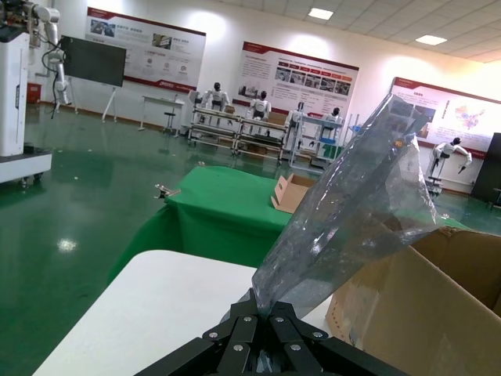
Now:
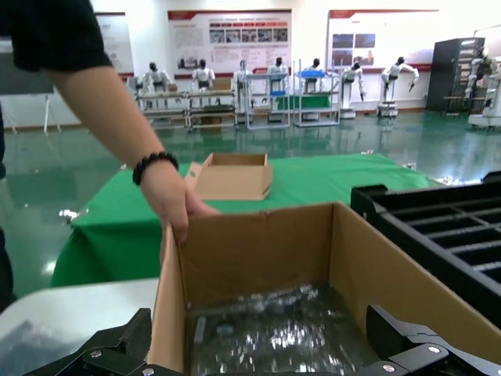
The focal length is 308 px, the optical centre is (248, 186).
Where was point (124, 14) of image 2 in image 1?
[205, 35]
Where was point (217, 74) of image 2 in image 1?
[273, 108]
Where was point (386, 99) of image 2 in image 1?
[432, 174]
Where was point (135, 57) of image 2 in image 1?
[202, 74]
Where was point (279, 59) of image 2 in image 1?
[336, 109]
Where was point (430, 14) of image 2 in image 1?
[495, 105]
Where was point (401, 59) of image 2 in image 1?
[457, 140]
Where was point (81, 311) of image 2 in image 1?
[210, 280]
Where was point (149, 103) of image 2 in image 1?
[203, 117]
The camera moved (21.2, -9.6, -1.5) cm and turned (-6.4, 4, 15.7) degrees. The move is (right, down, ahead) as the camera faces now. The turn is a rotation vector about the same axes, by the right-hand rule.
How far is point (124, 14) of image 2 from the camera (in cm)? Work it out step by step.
Match in image 1: (205, 35)
Lens distortion: small
Corrected for the turn = (205, 35) rotated by (6.4, -4, -15.7) degrees = (132, 9)
Disparity in x = 132 − 124 = 8 px, too small to triangulate
Depth ≈ 778.6 cm
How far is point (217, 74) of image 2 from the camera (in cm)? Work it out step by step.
Match in image 1: (273, 108)
Lens distortion: small
Corrected for the turn = (273, 108) rotated by (6.4, -4, -15.7) degrees = (225, 70)
Disparity in x = 225 − 217 = 8 px, too small to triangulate
Depth ≈ 846.2 cm
